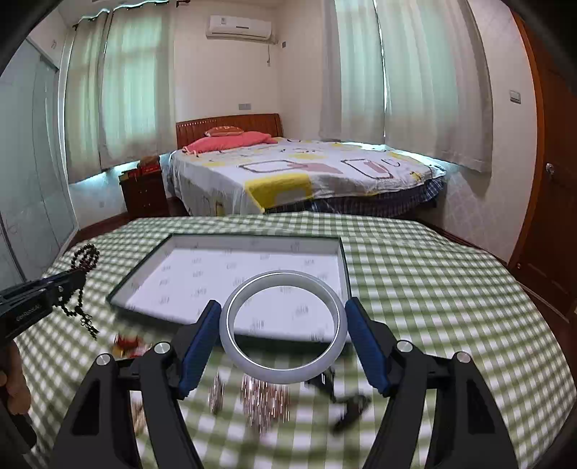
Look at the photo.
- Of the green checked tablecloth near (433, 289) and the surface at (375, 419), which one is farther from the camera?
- the green checked tablecloth near (433, 289)
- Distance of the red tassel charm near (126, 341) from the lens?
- 21.0 centimeters
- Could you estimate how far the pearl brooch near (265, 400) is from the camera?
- 16.4 centimeters
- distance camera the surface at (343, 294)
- 28.4 centimeters
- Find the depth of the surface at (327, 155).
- 114.4 centimeters
